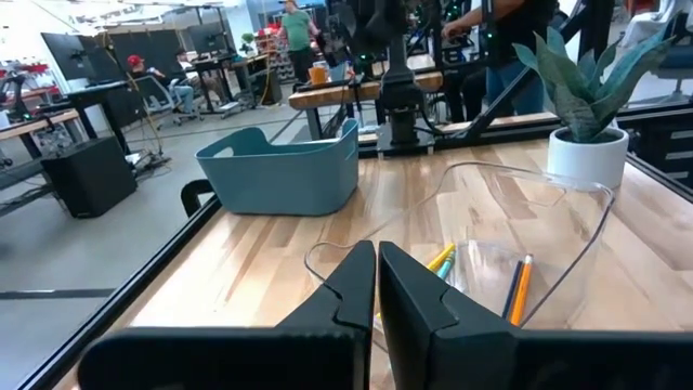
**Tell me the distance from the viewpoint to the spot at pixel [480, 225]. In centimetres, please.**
48.7 centimetres

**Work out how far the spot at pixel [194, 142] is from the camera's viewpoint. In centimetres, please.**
506.7 centimetres

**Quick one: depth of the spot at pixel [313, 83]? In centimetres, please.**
196.5 centimetres

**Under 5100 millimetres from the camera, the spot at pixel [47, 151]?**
Yes

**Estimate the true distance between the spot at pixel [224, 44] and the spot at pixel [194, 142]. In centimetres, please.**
148.6 centimetres

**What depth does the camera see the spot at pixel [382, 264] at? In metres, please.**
0.091 metres

